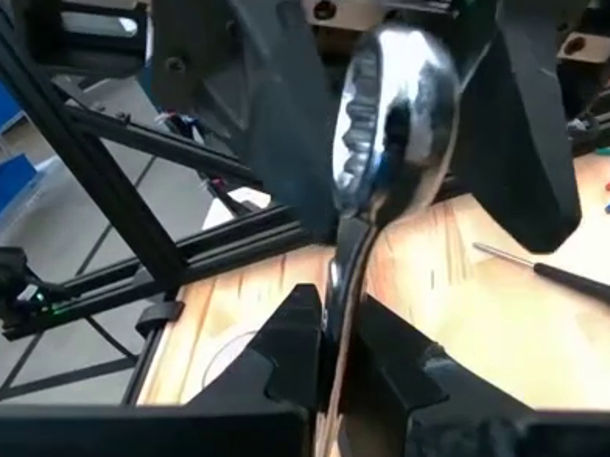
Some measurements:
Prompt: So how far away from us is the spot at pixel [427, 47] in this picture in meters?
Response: 0.073 m

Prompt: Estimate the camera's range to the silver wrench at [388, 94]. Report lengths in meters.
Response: 0.072 m

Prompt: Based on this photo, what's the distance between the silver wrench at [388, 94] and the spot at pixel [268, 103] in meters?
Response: 0.033 m

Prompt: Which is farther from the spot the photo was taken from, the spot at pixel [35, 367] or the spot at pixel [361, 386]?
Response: the spot at pixel [35, 367]

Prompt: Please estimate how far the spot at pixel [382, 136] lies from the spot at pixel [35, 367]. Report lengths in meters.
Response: 2.673 m

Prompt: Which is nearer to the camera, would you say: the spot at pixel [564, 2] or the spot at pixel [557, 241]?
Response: the spot at pixel [557, 241]

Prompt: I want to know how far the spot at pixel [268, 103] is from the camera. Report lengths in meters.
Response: 0.098 m

